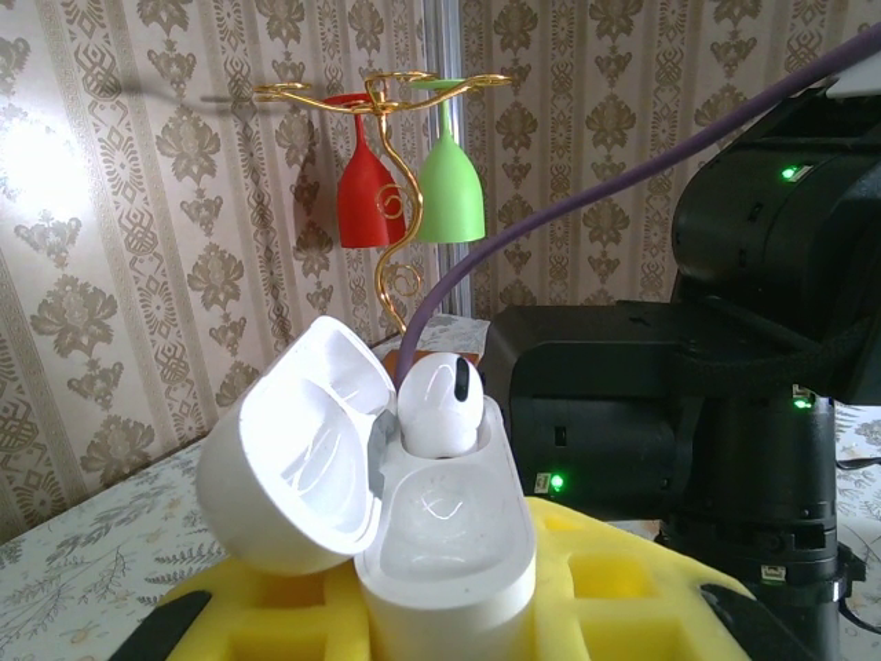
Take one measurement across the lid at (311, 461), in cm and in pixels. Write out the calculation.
True size ≈ 2.3 cm
Edge pixels: (244, 397), (378, 526)
Apparent size = √((378 - 244)² + (526 - 397)²) = 186 px
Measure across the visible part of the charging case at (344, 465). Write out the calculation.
True size ≈ 3.8 cm
Edge pixels: (242, 397), (531, 591)
Apparent size = √((531 - 242)² + (591 - 397)²) = 348 px
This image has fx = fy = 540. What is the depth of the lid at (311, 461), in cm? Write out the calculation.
Depth = focal length × true size / apparent size = 540 × 2.3 / 186 = 6.7 cm
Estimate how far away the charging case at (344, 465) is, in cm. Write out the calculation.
Depth = focal length × true size / apparent size = 540 × 3.8 / 348 = 5.9 cm
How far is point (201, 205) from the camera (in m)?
0.552
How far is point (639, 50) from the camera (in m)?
0.677
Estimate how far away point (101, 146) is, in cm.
46.6
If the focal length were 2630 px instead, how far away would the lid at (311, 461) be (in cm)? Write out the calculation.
Depth = focal length × true size / apparent size = 2630 × 2.3 / 186 = 32.5 cm
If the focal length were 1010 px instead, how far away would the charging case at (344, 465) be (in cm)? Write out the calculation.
Depth = focal length × true size / apparent size = 1010 × 3.8 / 348 = 11.0 cm
